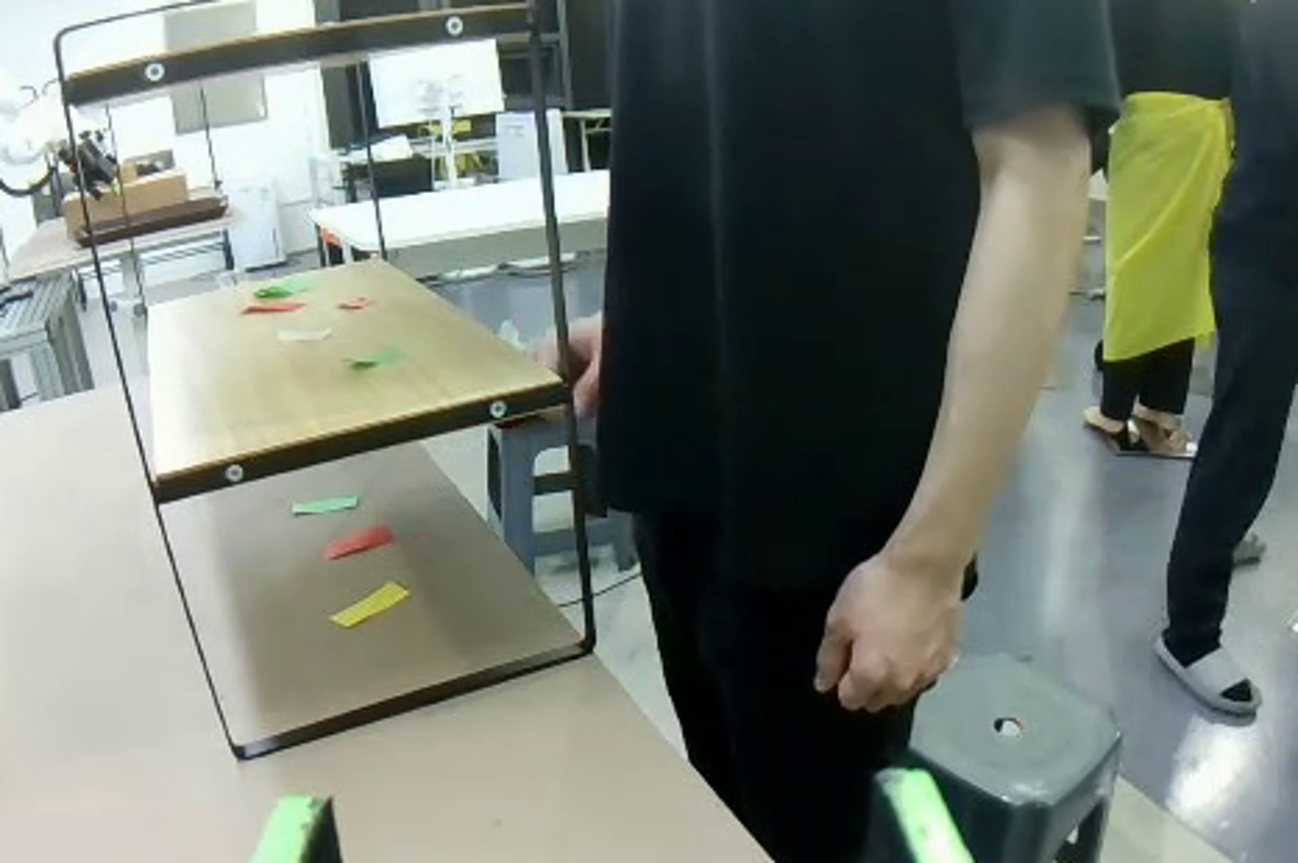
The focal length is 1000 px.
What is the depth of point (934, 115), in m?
0.49
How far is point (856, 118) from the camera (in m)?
0.50
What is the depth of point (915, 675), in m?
0.53
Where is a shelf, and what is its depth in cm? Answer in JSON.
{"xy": [433, 374], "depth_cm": 52.5}
